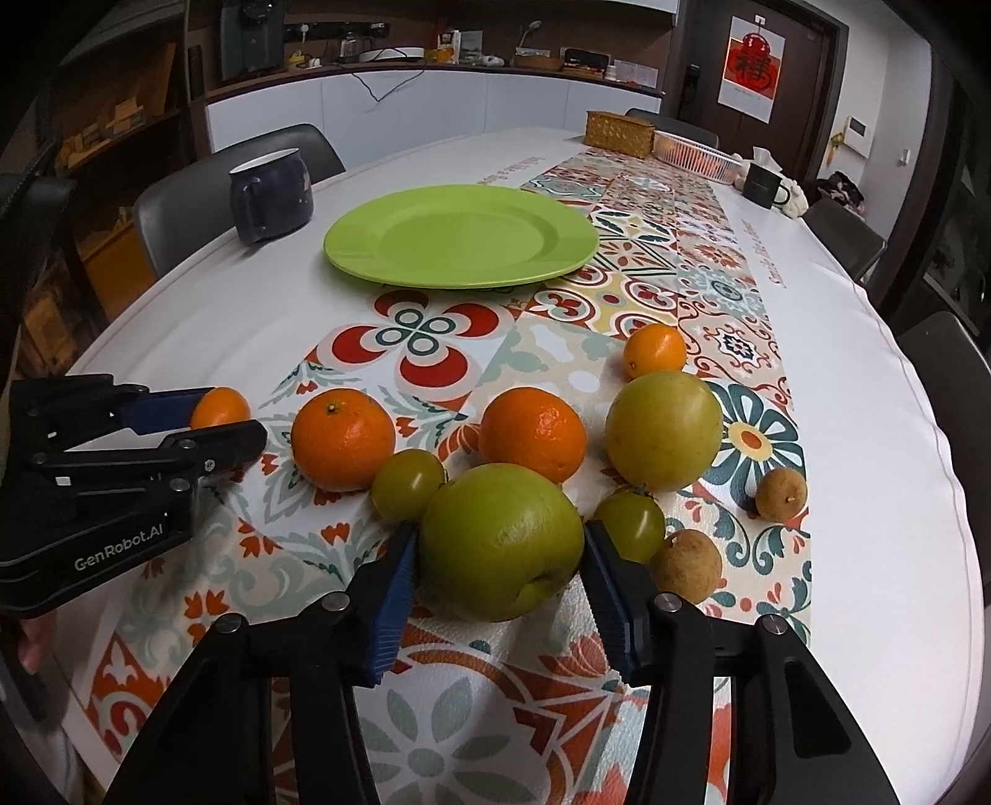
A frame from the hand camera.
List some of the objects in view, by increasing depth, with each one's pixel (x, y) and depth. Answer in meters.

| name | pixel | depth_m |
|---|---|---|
| brown longan | [690, 566] | 0.110 |
| green grape | [633, 521] | 0.121 |
| green grape | [402, 490] | 0.123 |
| brown longan | [781, 495] | 0.132 |
| dark blue mug | [271, 197] | 0.267 |
| green plate | [459, 236] | 0.286 |
| black mug | [761, 186] | 0.596 |
| white plastic basket | [689, 156] | 0.672 |
| brown wicker basket | [607, 130] | 0.681 |
| gray chair | [661, 122] | 0.953 |

